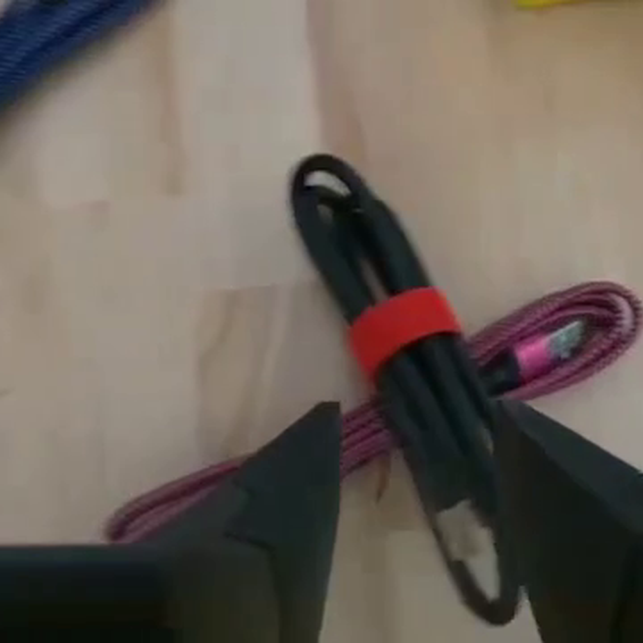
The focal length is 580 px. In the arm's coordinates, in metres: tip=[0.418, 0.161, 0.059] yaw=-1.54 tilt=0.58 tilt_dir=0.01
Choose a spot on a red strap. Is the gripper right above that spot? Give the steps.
Red strap: pixel (409, 318)
Going straight down, the gripper lands at: (408, 431)
Gap right in the image ≈ 0.000 m
Gap up in the image ≈ 0.028 m
Image right, in the arm's axes = (cos(yaw), sin(yaw)) = (cos(-1.54), sin(-1.54)) = (0.031, -1.000)
Image up, in the arm's axes = (-sin(yaw), cos(yaw)) = (1.000, 0.031)
Move = gap right · image right + gap up · image up = 0.000 · (0.031, -1.000) + 0.028 · (1.000, 0.031) = (0.028, 0.001) m
Goal = tip + move = (0.418, 0.161) + (0.028, 0.001) = (0.446, 0.162) m
Length of the move = √(0.028² + 0.001²) = 0.028 m
Lined up (within 0.02 m)? 0.028 ≥ 0.02, so no
